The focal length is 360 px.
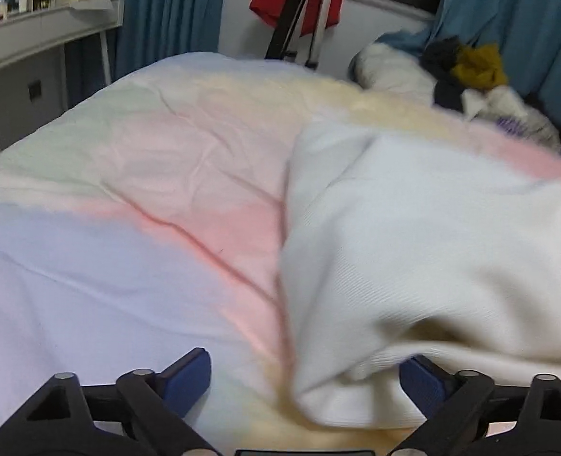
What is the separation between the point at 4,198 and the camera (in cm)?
27.2

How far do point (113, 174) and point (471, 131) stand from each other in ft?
2.018

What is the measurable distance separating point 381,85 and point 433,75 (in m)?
0.267

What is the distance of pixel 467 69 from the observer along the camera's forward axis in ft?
3.722

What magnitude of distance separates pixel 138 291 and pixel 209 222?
0.309 ft

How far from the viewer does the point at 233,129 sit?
0.451 metres

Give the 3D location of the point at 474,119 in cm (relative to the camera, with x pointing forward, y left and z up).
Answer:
(109.1, -66.8, 40.0)

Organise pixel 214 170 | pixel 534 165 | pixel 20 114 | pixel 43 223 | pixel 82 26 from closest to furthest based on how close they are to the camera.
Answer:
pixel 43 223 → pixel 214 170 → pixel 534 165 → pixel 82 26 → pixel 20 114

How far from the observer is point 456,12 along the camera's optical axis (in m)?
1.227

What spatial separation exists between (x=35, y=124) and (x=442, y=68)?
1987 mm

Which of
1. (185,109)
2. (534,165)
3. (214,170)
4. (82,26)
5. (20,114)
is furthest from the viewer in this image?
(20,114)

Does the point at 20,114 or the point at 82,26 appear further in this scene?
the point at 20,114

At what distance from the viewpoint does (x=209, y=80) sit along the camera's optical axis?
1.797 feet

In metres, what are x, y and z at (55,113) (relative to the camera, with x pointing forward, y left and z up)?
(1.702, 1.298, 0.693)

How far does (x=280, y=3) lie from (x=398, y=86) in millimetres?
652

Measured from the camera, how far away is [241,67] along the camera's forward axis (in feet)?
2.124

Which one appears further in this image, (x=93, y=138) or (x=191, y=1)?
(x=191, y=1)

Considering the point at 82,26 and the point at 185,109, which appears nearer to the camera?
the point at 185,109

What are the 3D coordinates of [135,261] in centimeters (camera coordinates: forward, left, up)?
(24.4, 10.5, -2.2)

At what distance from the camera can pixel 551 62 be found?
1.272 metres

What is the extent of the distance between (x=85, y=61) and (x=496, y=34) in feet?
6.926

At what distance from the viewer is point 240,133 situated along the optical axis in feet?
1.467

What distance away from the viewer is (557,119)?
4.526 feet
